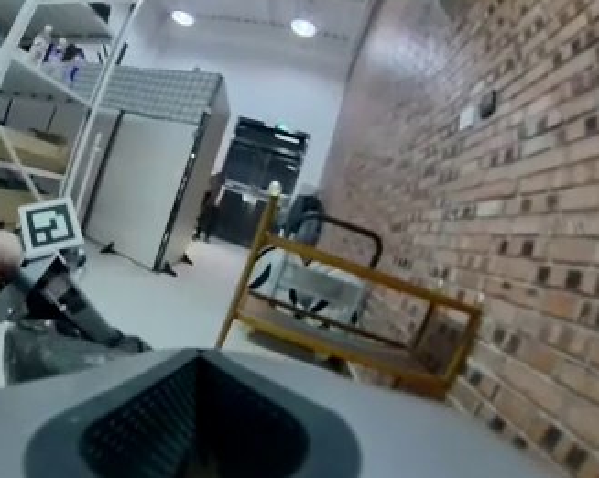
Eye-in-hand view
ok so the spot at pixel (246, 76) and the spot at pixel (213, 264), which one is further away from the camera in this shot The spot at pixel (246, 76)
How far does the camera sit from the spot at pixel (198, 259)? Roughly 327cm
Please tell me the depth of the spot at pixel (160, 182) as seen from the camera. Roughly 209cm
Find the distance between the spot at pixel (101, 251) and the camera. Roughly 195cm
